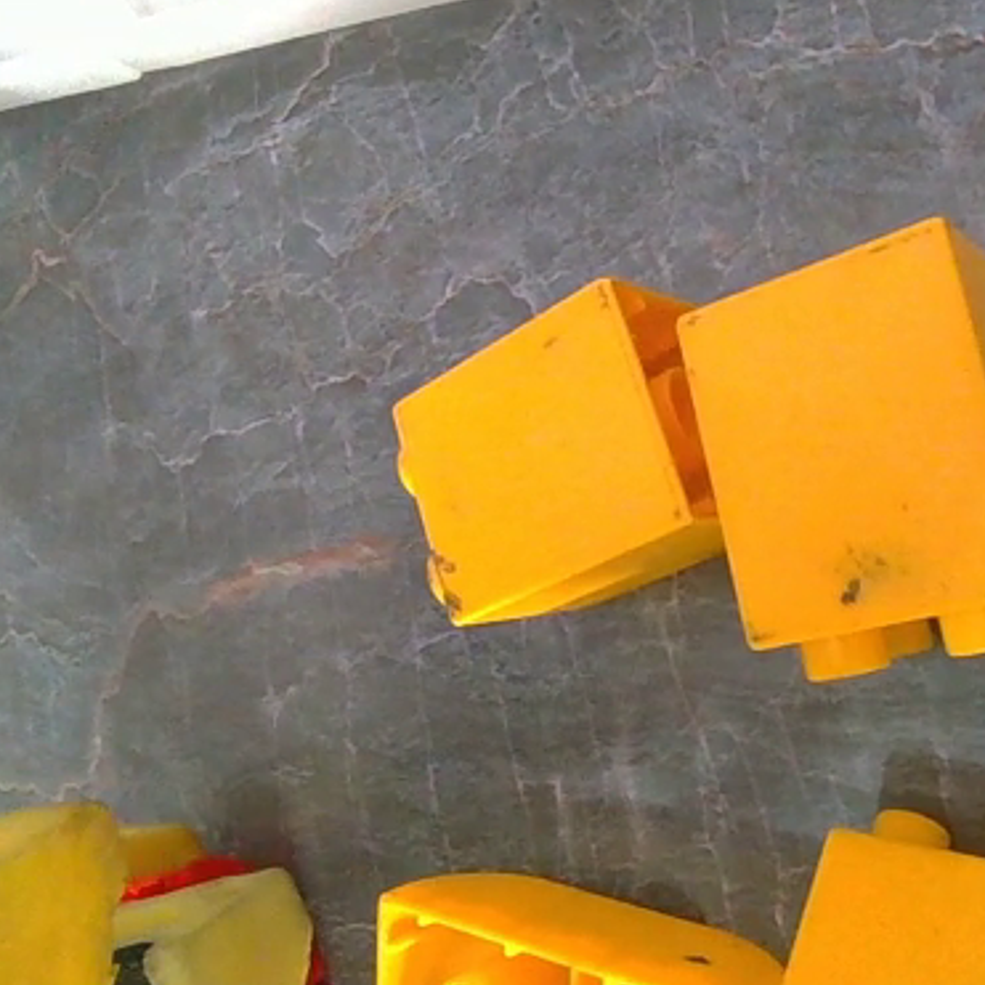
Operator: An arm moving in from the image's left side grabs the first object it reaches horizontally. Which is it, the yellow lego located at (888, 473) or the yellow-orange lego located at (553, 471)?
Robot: The yellow-orange lego
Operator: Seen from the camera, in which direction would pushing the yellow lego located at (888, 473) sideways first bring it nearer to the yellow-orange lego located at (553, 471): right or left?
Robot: Left
